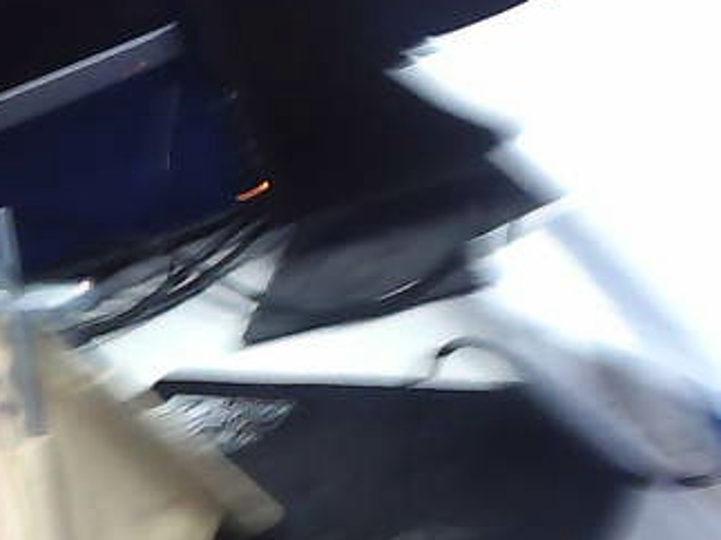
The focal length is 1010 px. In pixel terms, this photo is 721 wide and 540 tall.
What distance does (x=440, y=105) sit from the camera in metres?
0.53

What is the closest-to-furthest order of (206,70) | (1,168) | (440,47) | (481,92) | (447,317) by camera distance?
(481,92) < (440,47) < (447,317) < (206,70) < (1,168)

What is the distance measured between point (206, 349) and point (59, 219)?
0.18 meters

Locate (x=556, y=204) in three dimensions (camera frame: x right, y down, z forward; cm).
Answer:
(6.1, -2.0, 32.9)

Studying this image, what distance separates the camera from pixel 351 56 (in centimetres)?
51.7

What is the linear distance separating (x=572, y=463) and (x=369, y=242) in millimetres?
225

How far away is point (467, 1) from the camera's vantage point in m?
0.50

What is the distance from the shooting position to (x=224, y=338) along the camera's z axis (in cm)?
53.7

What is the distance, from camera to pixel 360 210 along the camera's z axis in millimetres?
604

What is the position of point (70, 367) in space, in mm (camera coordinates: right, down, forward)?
(-80, 27, 275)

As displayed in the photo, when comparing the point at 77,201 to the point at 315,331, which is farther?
the point at 77,201

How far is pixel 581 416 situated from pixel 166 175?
36.3cm

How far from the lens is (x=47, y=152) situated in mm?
633

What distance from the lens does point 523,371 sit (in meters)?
0.43

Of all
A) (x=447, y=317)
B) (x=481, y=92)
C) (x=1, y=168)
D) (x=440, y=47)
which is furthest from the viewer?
(x=1, y=168)

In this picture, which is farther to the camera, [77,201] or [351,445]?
[77,201]

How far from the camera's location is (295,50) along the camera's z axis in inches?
20.29

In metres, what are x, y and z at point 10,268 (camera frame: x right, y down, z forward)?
(-0.092, -0.001, 0.261)

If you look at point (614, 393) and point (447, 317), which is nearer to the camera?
point (614, 393)

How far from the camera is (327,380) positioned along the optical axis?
468mm

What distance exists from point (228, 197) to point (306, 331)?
7.55 inches

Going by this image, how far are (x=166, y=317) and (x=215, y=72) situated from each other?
0.466 ft

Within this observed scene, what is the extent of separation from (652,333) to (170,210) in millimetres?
445
